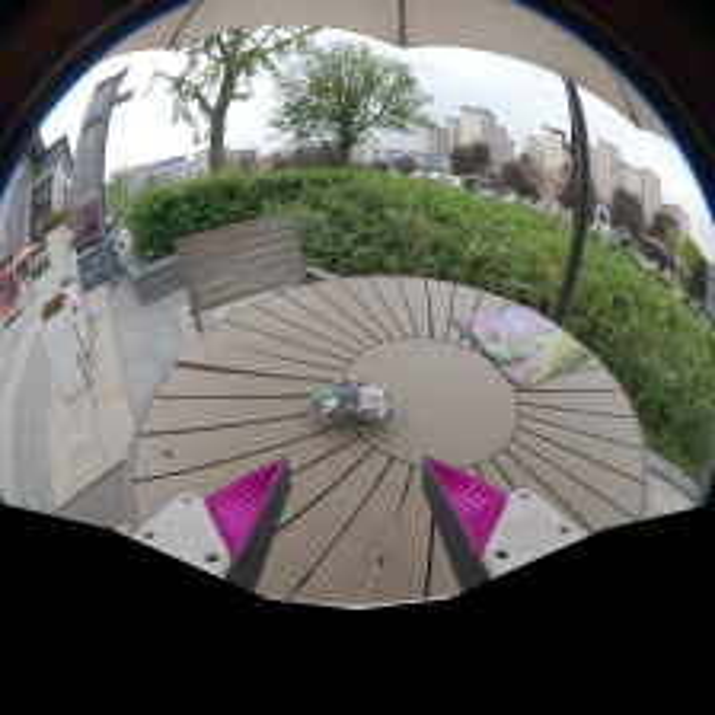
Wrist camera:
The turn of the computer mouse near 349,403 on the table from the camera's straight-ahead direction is 89°.
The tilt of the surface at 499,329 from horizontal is 0°.
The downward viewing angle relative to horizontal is 37°.
